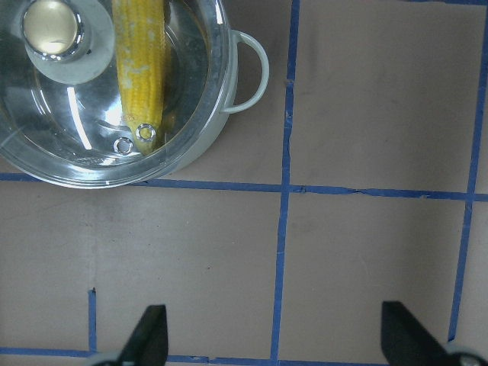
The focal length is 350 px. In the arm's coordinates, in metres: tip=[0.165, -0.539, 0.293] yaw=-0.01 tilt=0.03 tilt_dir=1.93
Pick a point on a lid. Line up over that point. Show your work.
Lid: at (87, 103)
Where the gripper would land: (258, 214)
Error right in the picture ~ -0.181 m
Error up in the picture ~ 0.132 m
Picture right, in the arm's axes = (cos(yaw), sin(yaw)) = (cos(-0.01), sin(-0.01)) = (1.000, -0.010)
Picture up, in the arm's axes = (-sin(yaw), cos(yaw)) = (0.010, 1.000)
Move = error right * picture right + error up * picture up = -0.181 * (1.000, -0.010) + 0.132 * (0.010, 1.000) = (-0.180, 0.134) m
Target = tip + move = (0.165, -0.539) + (-0.180, 0.134) = (-0.015, -0.405) m
Length of the move = sqrt((-0.180)**2 + 0.134**2) = 0.224 m
Lined up already (within 0.02 m)? 0.224 >= 0.02, so no
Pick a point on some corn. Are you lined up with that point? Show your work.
Corn: at (141, 52)
Where the gripper would land: (258, 214)
Error right in the picture ~ -0.114 m
Error up in the picture ~ 0.175 m
Picture right, in the arm's axes = (cos(yaw), sin(yaw)) = (cos(-0.01), sin(-0.01)) = (1.000, -0.010)
Picture up, in the arm's axes = (-sin(yaw), cos(yaw)) = (0.010, 1.000)
Move = error right * picture right + error up * picture up = -0.114 * (1.000, -0.010) + 0.175 * (0.010, 1.000) = (-0.112, 0.176) m
Target = tip + move = (0.165, -0.539) + (-0.112, 0.176) = (0.053, -0.363) m
Length of the move = sqrt((-0.112)**2 + 0.176**2) = 0.209 m
Lined up (within 0.02 m)? 0.209 >= 0.02, so no
